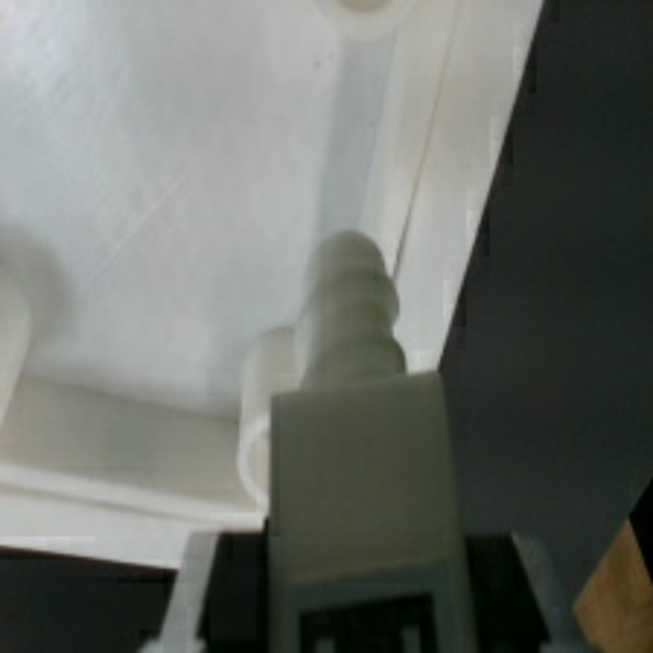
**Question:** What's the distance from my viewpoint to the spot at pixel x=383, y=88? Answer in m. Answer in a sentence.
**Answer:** The estimated depth of the spot at pixel x=383, y=88 from the camera is 0.15 m.

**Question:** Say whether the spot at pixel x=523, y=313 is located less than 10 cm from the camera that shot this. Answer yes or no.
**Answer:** No.

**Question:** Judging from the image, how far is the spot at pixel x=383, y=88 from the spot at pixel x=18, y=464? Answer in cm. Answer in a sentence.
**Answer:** The estimated distance from the spot at pixel x=18, y=464 to the spot at pixel x=383, y=88 is 16 cm.

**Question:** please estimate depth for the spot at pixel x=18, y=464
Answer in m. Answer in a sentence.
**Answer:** Relative to the camera, the spot at pixel x=18, y=464 sits at a depth of 0.18 m.

